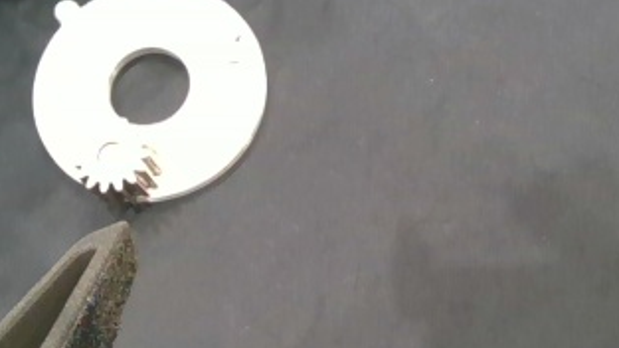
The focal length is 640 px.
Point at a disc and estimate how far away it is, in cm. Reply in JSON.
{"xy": [151, 93], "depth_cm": 38.2}
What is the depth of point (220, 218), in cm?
36.5
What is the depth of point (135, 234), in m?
0.366
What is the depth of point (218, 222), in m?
0.365
